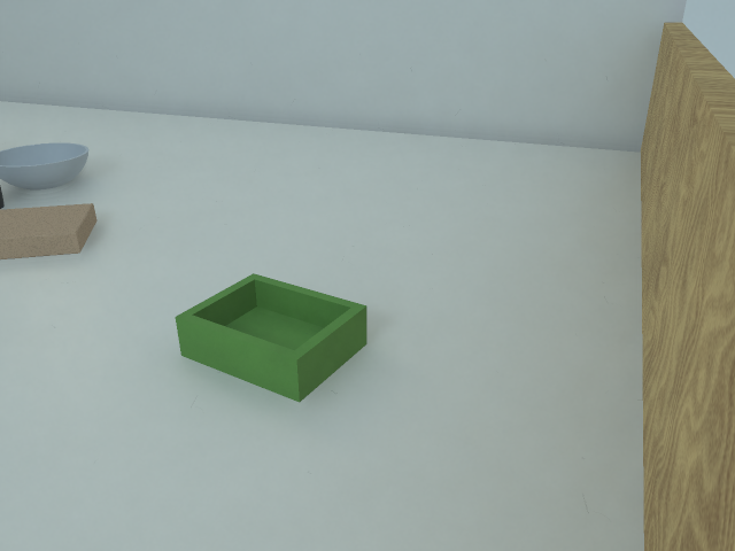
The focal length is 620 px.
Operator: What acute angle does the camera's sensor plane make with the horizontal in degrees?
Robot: 65
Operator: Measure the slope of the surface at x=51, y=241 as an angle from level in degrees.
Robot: 89
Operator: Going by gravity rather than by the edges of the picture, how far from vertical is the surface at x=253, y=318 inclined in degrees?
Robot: 90
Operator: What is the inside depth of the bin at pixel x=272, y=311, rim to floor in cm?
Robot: 2.0
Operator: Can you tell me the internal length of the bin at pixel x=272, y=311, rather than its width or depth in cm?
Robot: 7.6
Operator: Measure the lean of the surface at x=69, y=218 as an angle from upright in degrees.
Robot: 90
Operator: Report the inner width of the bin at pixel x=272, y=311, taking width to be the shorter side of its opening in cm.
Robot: 5.6
